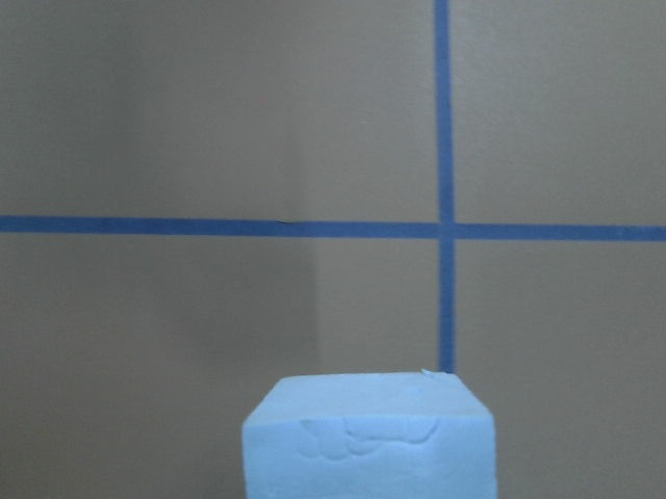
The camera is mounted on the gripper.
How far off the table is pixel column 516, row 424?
0.0 cm
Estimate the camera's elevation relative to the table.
27.4 cm
